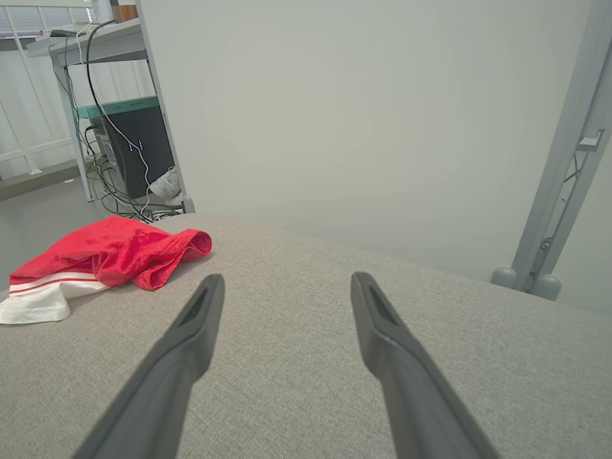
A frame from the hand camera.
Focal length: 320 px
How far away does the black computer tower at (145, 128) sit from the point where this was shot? Roughly 175.1 cm.
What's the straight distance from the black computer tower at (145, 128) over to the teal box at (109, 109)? Roughly 19.0 cm.
